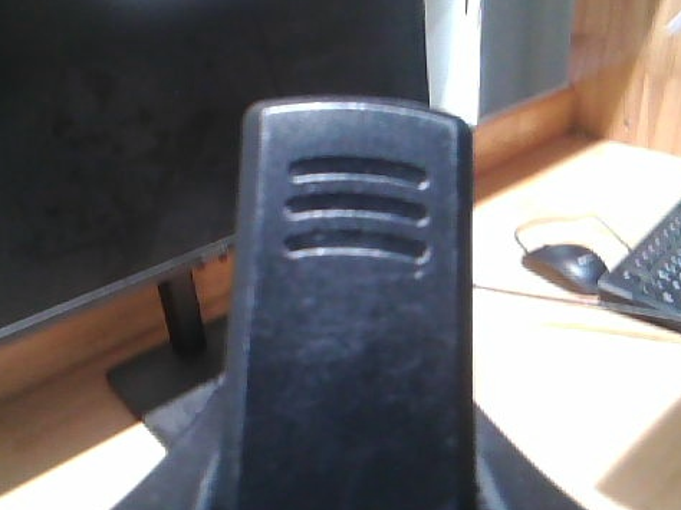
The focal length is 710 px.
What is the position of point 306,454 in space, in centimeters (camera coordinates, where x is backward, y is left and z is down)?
(-7.7, 0.4, 2.2)

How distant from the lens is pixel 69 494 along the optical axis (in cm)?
59.2

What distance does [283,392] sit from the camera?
0.262 feet

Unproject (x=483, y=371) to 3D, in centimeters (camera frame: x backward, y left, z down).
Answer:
(-66.6, -13.3, 10.9)

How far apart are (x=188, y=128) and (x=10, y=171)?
0.434ft

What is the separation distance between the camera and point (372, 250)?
0.086m

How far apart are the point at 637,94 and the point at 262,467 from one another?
1146mm

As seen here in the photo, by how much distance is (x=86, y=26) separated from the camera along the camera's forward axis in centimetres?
48.1

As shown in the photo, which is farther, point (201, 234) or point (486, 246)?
point (486, 246)

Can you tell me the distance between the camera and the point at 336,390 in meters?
0.080

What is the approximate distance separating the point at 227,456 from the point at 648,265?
2.521 feet

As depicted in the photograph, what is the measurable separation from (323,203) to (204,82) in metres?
0.487

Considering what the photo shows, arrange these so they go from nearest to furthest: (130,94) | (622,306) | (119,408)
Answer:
(130,94)
(119,408)
(622,306)

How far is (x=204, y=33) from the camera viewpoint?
535 millimetres

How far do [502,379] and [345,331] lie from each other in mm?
598

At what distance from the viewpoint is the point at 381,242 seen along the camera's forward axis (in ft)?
0.284

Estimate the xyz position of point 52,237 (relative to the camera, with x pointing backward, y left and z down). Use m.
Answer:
(-0.509, 0.205, -0.012)

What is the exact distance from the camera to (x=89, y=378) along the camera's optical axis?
28.58 inches

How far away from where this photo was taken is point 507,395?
63.2cm

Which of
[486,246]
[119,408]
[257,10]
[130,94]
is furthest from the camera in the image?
[486,246]

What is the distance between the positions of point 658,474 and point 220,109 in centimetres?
43.9

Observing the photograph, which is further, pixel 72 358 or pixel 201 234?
pixel 72 358

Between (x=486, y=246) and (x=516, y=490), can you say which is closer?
(x=516, y=490)
